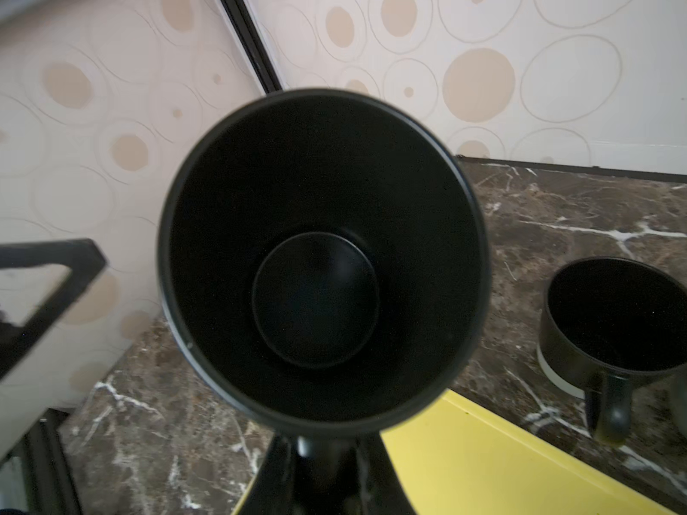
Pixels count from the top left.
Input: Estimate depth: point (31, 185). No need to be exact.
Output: The depth of point (31, 185) is 40 cm.
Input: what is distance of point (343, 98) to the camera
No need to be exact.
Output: The camera depth at point (343, 98) is 8 cm.
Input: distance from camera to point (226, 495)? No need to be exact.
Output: The image puts point (226, 495) at a depth of 32 cm.
